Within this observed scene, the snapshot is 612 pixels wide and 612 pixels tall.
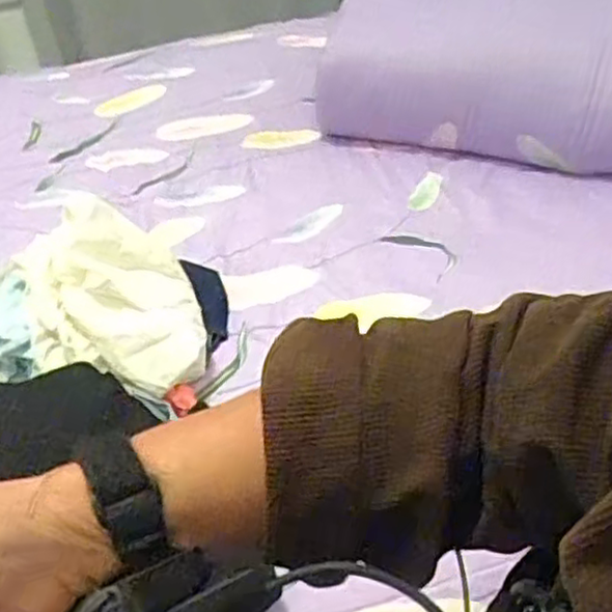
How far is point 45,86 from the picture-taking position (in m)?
1.742

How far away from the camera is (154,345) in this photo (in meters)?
0.938

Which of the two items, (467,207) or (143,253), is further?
(467,207)

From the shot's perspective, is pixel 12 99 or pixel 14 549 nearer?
pixel 14 549

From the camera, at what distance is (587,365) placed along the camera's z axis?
0.294 meters

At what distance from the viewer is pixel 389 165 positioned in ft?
4.805

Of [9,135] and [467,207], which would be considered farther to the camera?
[9,135]

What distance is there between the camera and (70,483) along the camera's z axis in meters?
0.305

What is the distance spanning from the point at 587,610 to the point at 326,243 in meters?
1.081

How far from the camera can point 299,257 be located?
1284 millimetres

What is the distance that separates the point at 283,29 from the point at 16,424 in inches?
61.47

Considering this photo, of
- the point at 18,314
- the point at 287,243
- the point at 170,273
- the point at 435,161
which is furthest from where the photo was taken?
the point at 435,161

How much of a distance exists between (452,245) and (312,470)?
3.142ft

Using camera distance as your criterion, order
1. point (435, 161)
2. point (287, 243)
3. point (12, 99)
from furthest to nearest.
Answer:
point (12, 99)
point (435, 161)
point (287, 243)

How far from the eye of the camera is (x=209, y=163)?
149.7 centimetres

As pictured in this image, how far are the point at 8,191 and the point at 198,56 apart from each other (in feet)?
2.148

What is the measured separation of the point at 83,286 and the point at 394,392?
2.197 ft

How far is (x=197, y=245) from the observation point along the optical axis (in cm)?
134.7

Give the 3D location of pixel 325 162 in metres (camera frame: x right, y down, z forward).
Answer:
(0.039, -0.290, 1.496)

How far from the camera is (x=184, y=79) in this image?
1.821 metres

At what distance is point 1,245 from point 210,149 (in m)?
0.446

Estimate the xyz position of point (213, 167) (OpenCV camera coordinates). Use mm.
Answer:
(-185, -277, 1484)

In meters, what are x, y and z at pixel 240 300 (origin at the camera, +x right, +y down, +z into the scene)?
(-0.103, -0.009, 1.163)
